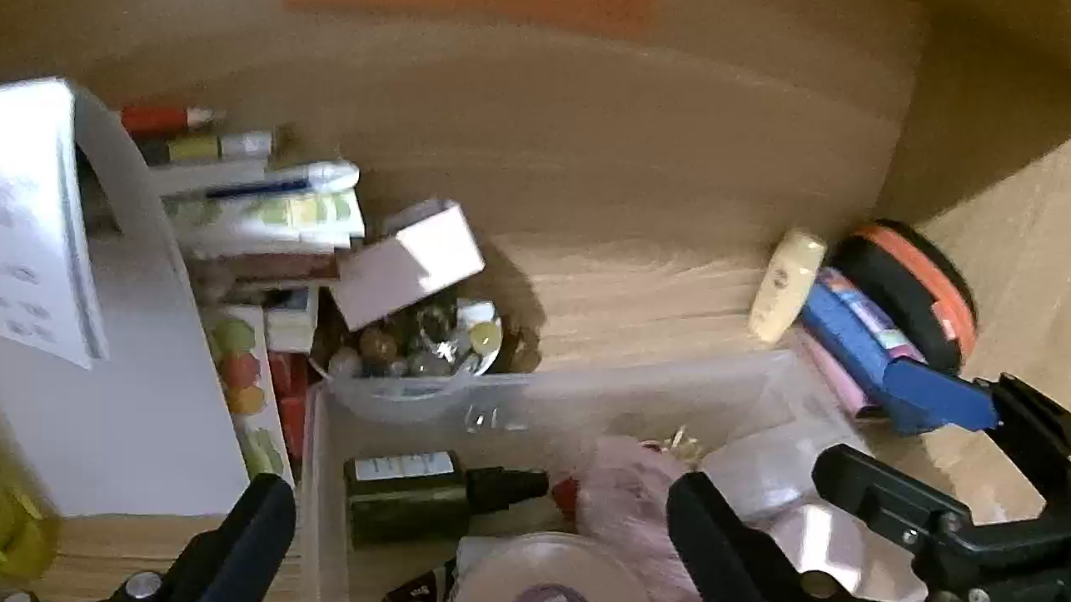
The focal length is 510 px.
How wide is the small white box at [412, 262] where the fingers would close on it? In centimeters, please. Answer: approx. 3.6cm
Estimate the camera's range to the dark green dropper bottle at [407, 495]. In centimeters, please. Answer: approx. 20.7cm
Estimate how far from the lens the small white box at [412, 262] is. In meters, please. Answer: approx. 0.234m
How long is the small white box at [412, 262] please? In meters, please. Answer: approx. 0.071m
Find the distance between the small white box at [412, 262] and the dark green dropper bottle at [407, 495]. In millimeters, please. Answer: approx. 105mm
